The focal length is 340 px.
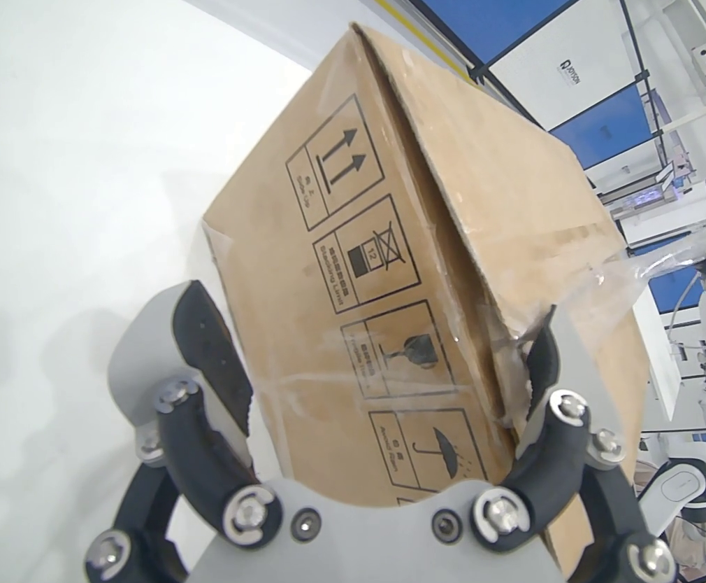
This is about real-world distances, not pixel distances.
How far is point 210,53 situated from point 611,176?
546.9 centimetres

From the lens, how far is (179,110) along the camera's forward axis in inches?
9.31

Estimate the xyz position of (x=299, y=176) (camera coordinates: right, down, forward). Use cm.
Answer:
(-2.4, -5.2, 15.2)

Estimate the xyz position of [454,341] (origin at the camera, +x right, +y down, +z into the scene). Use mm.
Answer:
(34, 17, 111)

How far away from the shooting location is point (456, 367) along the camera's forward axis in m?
0.112

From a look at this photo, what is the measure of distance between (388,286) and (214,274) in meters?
0.141

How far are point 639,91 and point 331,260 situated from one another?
424.4 cm

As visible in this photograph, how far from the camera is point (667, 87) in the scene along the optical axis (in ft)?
12.354

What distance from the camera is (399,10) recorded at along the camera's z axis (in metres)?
2.045

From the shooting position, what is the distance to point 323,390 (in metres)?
0.167

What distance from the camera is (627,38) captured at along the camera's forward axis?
2300 millimetres

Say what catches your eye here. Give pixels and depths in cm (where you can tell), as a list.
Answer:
- strip (627,271)
- box (356,257): 13.5 cm

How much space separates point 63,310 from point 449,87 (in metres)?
0.214

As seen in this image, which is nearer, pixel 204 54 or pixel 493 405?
pixel 493 405

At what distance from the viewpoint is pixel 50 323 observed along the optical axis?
0.165 m

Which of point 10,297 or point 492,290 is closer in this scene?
point 492,290

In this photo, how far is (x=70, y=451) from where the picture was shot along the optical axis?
15.7cm

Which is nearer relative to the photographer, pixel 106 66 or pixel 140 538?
pixel 140 538
